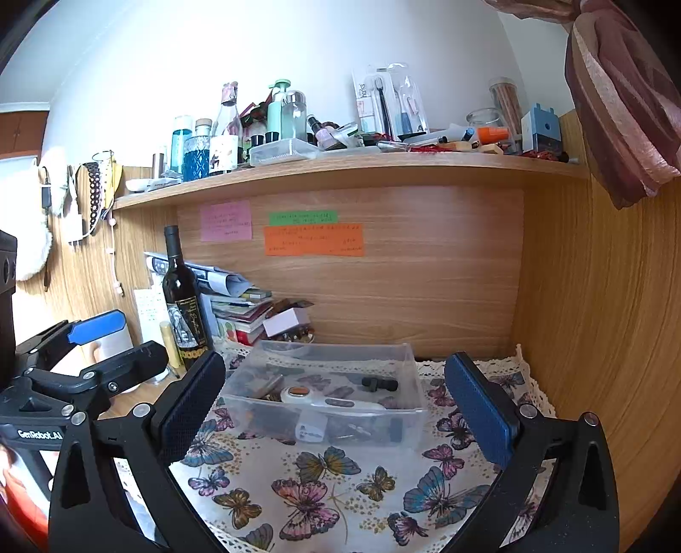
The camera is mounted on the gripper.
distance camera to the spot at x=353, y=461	10.4 inches
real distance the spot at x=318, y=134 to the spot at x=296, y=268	10.8 inches
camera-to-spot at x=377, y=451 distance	11.0 inches
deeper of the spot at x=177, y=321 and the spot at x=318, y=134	the spot at x=177, y=321
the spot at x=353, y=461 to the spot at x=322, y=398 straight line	4.3 inches
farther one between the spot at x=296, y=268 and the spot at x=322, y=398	the spot at x=296, y=268
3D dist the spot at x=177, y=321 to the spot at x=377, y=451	15.0 inches
